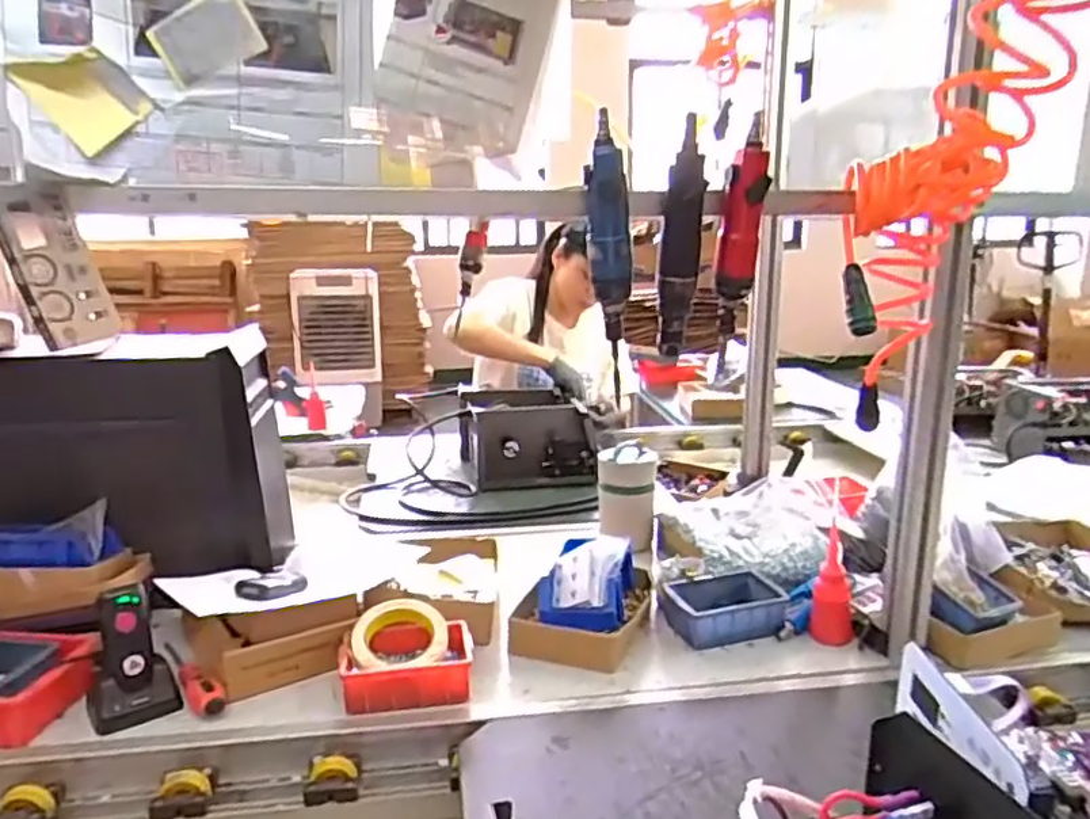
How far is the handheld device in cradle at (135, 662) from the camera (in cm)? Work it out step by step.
Opposite edges: (102, 595), (143, 724)
Real size ≈ 14.7 cm
Size in pixels = √((143 − 102)² + (724 − 595)²) = 135 px
Focal length ≈ 780 px
Depth = focal length × real size ÷ size in pixels = 780 × 14.7 ÷ 135 = 84.9 cm
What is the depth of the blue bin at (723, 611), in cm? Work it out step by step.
Opposite edges: (665, 619), (789, 600)
Real size ≈ 16.6 cm
Size in pixels = √((789 − 665)² + (619 − 600)²) = 125 px
Depth = focal length × real size ÷ size in pixels = 780 × 16.6 ÷ 125 = 103.6 cm
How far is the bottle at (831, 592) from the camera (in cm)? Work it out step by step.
Opposite edges: (832, 523), (840, 646)
Real size ≈ 15.6 cm
Size in pixels = √((840 − 832)² + (646 − 523)²) = 123 px
Depth = focal length × real size ÷ size in pixels = 780 × 15.6 ÷ 123 = 98.9 cm
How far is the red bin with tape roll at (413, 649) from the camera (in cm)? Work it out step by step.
Opposite edges: (337, 658), (472, 658)
Real size ≈ 15.5 cm
Size in pixels = 472 − 337 = 135 px
Depth = focal length × real size ÷ size in pixels = 780 × 15.5 ÷ 135 = 89.6 cm
